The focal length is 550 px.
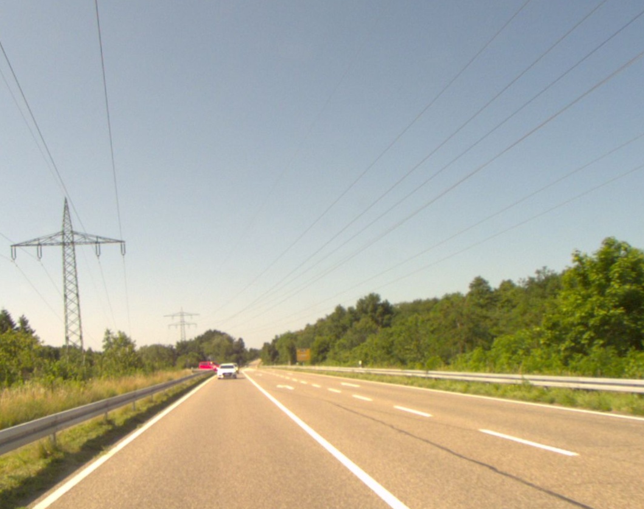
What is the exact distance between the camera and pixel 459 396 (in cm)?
2123

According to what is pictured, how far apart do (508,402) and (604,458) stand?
31.6ft

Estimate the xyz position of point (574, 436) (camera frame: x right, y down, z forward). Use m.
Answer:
(4.71, 3.51, 11.22)

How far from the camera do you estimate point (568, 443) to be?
408 inches

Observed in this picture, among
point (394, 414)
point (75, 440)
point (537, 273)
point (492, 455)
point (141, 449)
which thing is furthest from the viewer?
point (537, 273)

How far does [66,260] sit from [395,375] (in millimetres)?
51912

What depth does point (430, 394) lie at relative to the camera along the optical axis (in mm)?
22612

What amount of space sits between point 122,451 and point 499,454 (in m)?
6.68

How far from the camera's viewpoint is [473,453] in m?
9.31

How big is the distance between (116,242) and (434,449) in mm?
69390

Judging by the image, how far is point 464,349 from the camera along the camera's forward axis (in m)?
44.4

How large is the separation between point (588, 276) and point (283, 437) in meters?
20.4

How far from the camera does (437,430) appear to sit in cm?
1230

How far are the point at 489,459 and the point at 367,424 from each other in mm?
4930

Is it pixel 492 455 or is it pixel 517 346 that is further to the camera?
pixel 517 346

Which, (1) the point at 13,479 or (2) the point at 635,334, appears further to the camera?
(2) the point at 635,334

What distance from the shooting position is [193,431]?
41.1ft

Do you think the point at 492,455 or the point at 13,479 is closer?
the point at 13,479

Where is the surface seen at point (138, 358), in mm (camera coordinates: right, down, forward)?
(-18195, 9973, 51644)

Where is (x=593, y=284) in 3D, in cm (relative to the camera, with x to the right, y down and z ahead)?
(1156, 159, 2735)

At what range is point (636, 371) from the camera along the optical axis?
63.2ft

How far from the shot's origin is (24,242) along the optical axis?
68.2 m

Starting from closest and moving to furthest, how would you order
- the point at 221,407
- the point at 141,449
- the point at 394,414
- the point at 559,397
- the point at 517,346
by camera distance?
the point at 141,449, the point at 394,414, the point at 559,397, the point at 221,407, the point at 517,346
